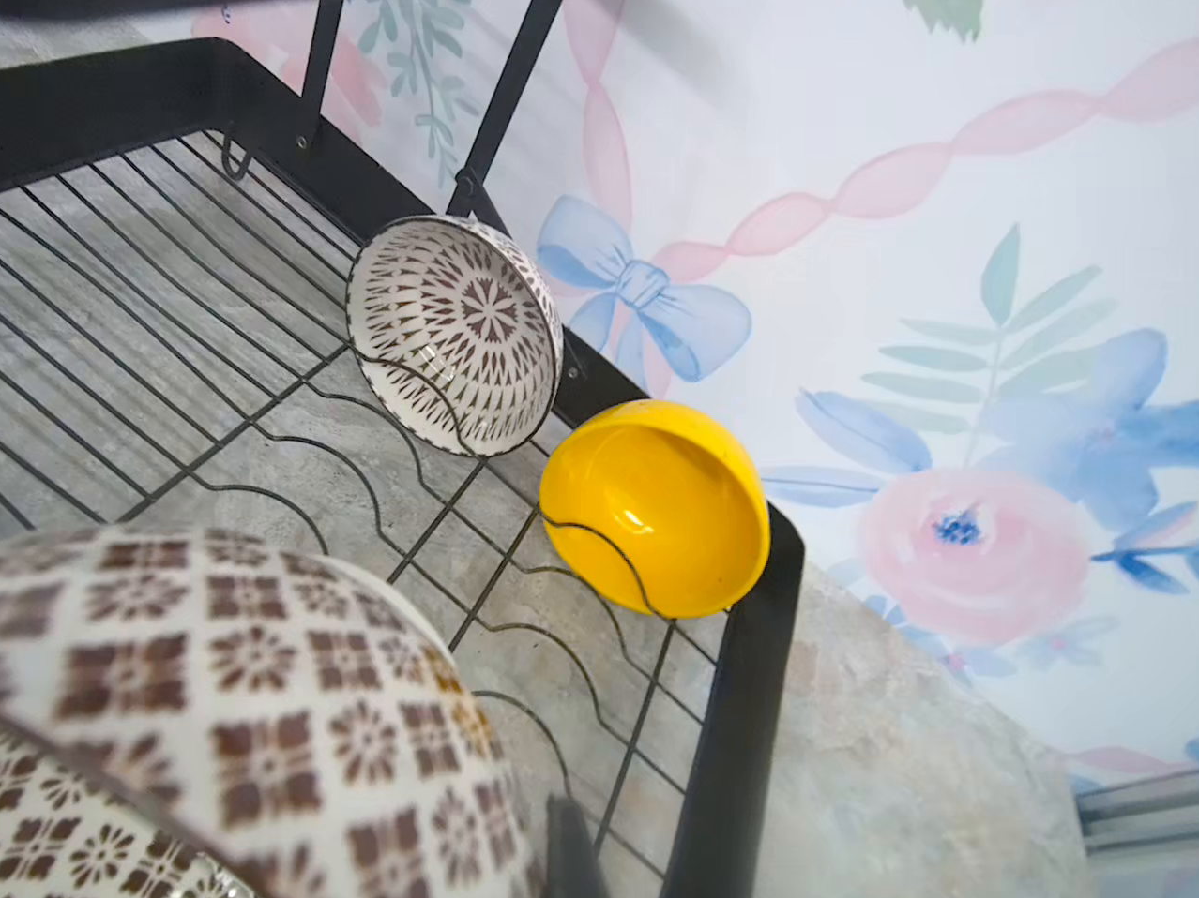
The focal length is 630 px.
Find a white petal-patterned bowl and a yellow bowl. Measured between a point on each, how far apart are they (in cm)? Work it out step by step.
White petal-patterned bowl: at (449, 301), depth ~ 33.2 cm
Yellow bowl: at (650, 476), depth ~ 32.5 cm
Difference across the image ~ 13.5 cm
Depth difference = 33.2 - 32.5 = 0.7 cm
Straight-line distance = sqrt(difference across the image**2 + depth difference**2) = sqrt(13.5**2 + 0.7**2) = 13.5 cm
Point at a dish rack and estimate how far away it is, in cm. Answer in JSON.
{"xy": [6, 285], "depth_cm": 28.0}
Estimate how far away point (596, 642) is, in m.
0.324
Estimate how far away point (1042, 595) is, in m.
0.408
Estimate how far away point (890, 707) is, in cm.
41.2
